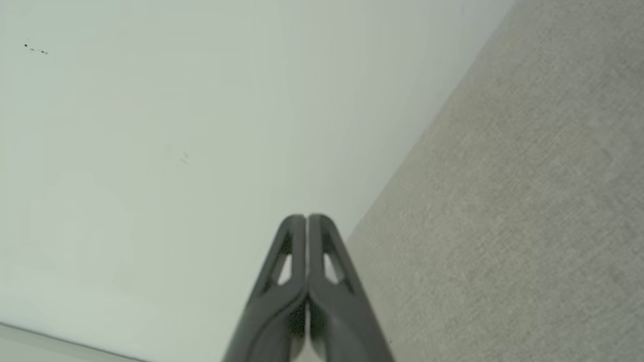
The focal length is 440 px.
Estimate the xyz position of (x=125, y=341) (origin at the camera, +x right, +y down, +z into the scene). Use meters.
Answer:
(-0.480, 0.389, 1.013)

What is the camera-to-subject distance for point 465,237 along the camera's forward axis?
30.2cm

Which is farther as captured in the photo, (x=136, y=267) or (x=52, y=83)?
(x=136, y=267)

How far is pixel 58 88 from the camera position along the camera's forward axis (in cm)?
66.7

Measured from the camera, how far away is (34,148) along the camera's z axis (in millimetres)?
729

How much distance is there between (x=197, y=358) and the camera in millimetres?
1036

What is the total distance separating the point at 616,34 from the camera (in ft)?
0.812

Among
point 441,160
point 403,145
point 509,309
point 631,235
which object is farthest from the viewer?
point 403,145

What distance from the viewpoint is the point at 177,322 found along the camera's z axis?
37.85 inches

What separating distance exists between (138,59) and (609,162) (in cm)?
61.1

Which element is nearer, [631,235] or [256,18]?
[631,235]

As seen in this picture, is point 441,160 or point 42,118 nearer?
point 441,160

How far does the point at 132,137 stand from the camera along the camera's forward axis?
0.706m

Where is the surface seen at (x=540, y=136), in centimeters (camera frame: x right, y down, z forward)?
(13.4, -2.7, 27.3)

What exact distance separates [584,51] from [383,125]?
414 mm

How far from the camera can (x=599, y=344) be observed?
0.186m

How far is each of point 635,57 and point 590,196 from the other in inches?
3.02

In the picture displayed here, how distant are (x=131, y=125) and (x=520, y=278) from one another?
63.4 centimetres

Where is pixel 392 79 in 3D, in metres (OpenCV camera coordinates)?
(0.099, -0.146, 0.635)

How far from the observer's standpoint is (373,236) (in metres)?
0.465

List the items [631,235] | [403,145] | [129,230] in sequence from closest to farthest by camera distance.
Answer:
[631,235]
[403,145]
[129,230]

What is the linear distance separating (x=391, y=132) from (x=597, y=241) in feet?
1.599

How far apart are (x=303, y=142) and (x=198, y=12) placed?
24.1cm
